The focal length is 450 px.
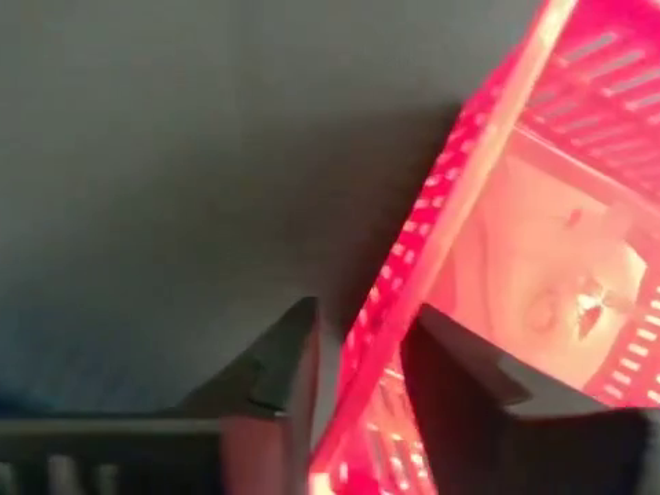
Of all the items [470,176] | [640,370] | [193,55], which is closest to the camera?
[470,176]

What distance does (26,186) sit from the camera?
126mm

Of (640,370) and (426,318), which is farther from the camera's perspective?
(640,370)

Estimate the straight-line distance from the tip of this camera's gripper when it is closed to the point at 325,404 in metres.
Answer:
0.05

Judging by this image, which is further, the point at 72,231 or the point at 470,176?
the point at 72,231

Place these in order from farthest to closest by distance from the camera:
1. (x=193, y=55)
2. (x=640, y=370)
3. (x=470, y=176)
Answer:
(x=640, y=370) → (x=193, y=55) → (x=470, y=176)

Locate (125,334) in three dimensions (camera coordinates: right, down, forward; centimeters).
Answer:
(-6.2, 2.6, 13.4)

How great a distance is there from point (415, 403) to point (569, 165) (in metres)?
0.09

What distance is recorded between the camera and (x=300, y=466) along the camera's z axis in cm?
7.6

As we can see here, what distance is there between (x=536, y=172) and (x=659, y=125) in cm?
3.3

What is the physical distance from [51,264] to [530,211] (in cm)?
14.4

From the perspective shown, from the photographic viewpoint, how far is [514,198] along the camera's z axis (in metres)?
0.14

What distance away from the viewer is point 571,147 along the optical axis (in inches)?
5.28

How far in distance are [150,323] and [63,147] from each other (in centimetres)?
5.7

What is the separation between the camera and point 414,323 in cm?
9.2

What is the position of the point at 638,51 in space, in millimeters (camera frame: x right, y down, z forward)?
(62, -39, 89)

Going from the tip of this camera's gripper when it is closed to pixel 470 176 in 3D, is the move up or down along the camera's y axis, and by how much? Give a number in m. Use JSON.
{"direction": "up", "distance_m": 0.030}

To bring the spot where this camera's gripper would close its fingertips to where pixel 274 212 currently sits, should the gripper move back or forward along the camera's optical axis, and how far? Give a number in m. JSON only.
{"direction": "forward", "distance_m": 0.026}

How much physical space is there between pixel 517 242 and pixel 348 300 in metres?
0.06

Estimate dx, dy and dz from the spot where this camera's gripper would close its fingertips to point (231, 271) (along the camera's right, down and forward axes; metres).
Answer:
(-0.040, -0.011, 0.027)

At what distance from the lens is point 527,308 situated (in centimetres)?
14.1

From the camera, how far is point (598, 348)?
146mm

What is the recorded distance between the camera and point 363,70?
134 mm

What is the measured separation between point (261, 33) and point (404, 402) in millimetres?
117

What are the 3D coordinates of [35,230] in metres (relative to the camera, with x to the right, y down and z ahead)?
(-0.085, -0.005, 0.128)

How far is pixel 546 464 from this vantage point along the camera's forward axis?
0.05m
